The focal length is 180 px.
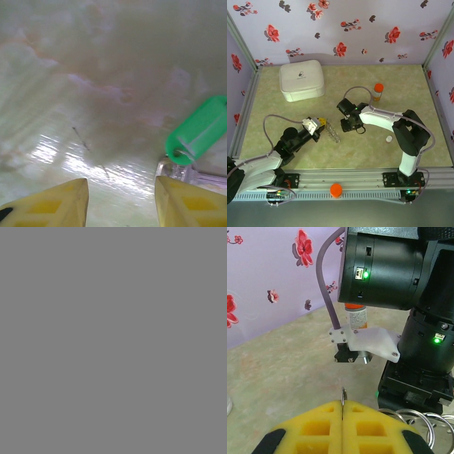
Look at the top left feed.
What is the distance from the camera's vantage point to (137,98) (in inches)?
4.35

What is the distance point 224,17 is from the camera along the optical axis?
98mm

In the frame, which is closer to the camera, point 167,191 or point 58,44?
point 167,191

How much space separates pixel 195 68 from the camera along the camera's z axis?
0.104 meters

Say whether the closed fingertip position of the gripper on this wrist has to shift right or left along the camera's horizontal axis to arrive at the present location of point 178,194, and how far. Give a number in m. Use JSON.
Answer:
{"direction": "right", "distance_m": 0.021}

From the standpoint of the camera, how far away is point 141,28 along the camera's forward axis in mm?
103

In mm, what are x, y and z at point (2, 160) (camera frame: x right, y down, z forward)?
(-76, 32, 127)

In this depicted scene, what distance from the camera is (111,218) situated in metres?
0.127

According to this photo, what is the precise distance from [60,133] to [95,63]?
0.161ft

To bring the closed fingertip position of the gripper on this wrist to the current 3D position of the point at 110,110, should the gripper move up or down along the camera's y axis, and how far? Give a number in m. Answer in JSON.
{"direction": "up", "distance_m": 0.039}

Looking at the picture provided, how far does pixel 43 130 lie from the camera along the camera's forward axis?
0.120 meters

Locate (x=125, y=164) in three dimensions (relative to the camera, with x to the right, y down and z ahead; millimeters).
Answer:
(8, 33, 119)

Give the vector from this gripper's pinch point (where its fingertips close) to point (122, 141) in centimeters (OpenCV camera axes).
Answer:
(0.2, -1.9, 2.4)

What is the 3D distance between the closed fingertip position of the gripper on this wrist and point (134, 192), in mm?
35

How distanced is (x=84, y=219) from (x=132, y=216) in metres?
0.055

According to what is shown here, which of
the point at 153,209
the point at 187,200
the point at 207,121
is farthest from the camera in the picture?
the point at 153,209

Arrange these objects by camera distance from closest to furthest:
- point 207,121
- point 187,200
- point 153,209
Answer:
point 187,200 < point 207,121 < point 153,209

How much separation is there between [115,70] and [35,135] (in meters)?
0.067

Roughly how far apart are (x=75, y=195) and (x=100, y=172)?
5.0 centimetres

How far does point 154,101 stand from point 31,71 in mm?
77

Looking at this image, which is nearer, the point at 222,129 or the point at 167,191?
the point at 167,191

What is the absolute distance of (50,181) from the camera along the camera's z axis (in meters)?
0.126

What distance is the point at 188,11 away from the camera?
0.326 ft

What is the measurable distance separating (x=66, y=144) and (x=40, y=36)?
6.8 centimetres

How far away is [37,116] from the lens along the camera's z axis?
11.9cm

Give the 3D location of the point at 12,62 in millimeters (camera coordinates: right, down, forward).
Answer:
(-62, -32, 114)
